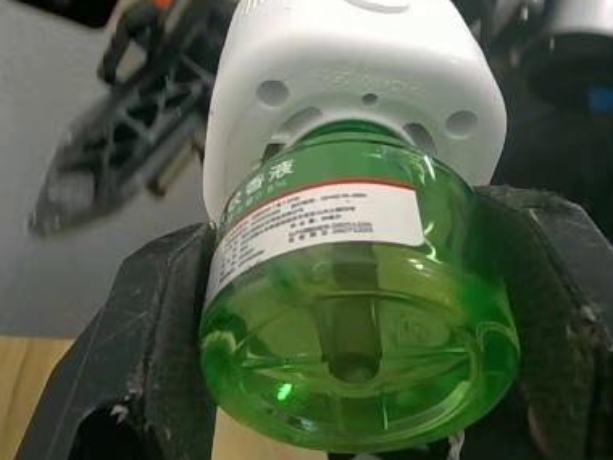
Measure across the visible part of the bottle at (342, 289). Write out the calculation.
True size ≈ 4.9 cm
Endpoints: (300, 143), (388, 450)
Size in the image = √((388 − 300)² + (450 − 143)²) = 319 px
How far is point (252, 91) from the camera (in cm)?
11.2
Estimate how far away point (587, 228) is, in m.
0.079
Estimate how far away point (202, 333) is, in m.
0.083
